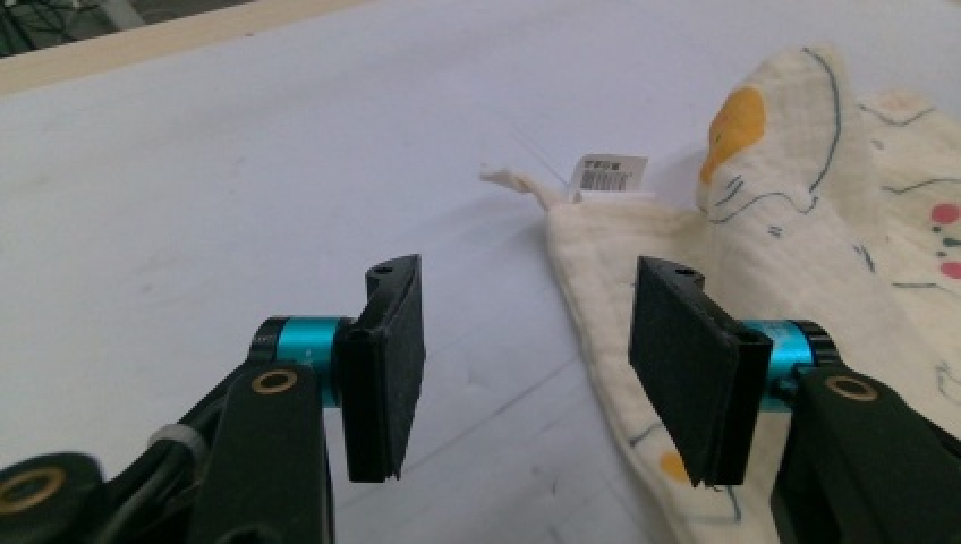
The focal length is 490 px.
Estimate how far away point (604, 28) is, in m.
0.271
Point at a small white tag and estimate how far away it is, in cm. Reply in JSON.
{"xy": [608, 175], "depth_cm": 19.8}
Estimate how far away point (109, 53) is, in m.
0.249
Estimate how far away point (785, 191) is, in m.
0.154
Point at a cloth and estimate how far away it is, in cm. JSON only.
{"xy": [819, 239], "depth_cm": 14.4}
